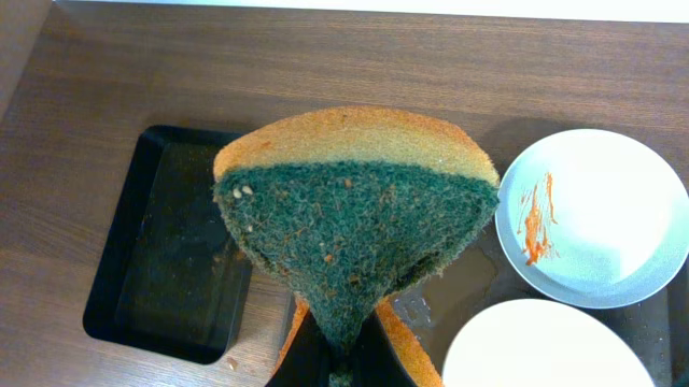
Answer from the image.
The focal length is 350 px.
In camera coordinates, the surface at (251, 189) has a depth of 6 cm.
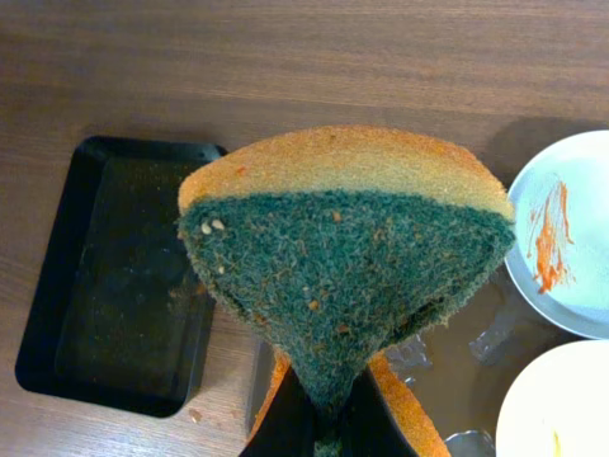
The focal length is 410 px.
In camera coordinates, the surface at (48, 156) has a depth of 53 cm.
